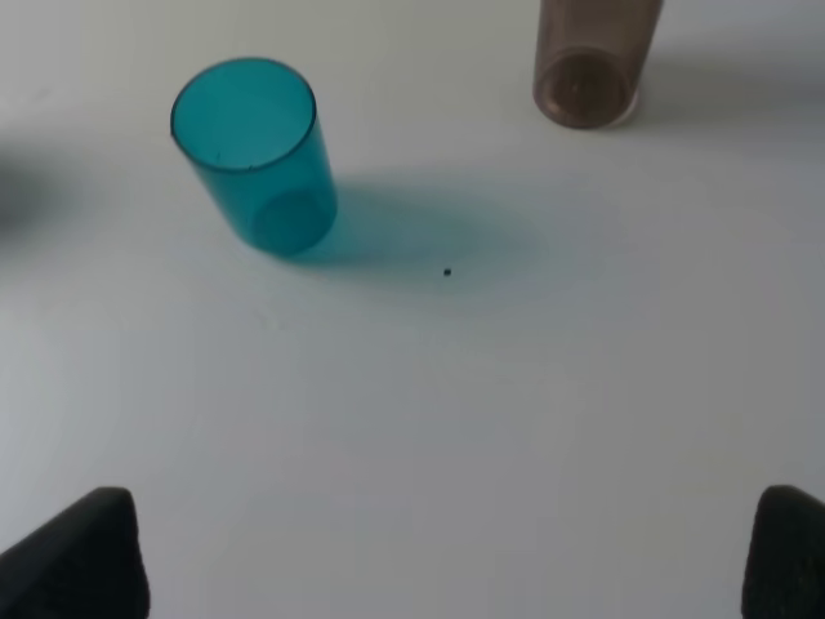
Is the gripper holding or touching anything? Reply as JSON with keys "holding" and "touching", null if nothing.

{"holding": null, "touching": null}

How far would the fingers have to move in a straight line to touch the tumbler at column 255, row 154?

That's about 0.378 m.

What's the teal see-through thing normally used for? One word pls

Drinking

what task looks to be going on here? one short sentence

It's not clear, but the open gripper may be about to pick something up from the white surface.

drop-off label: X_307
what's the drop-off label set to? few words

It's X_307

